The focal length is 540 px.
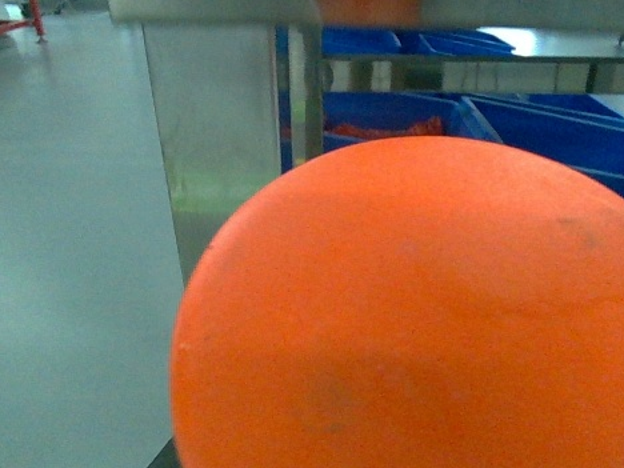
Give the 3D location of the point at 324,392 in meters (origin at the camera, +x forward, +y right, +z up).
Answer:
(0.063, 0.002, -0.019)

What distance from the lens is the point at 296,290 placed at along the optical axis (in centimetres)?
7.0

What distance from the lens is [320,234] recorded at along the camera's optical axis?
0.245 ft

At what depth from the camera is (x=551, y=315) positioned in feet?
0.216

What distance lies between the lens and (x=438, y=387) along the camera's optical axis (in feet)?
0.207

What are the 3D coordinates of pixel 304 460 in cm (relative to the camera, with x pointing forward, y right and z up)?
(6.0, -0.1, -2.6)

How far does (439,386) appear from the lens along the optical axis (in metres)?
0.063

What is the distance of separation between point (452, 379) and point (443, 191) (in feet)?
0.094

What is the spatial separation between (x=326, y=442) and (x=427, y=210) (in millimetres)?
35

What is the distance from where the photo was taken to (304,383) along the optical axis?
0.064m

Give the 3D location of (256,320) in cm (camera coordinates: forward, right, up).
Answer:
(6.9, -0.7, -1.1)

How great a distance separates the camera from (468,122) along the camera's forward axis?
3.270 ft

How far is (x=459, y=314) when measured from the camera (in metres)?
0.066

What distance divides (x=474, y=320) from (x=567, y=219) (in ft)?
0.073

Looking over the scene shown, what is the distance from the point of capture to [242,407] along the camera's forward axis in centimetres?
6.4

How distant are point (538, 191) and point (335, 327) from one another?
38 millimetres
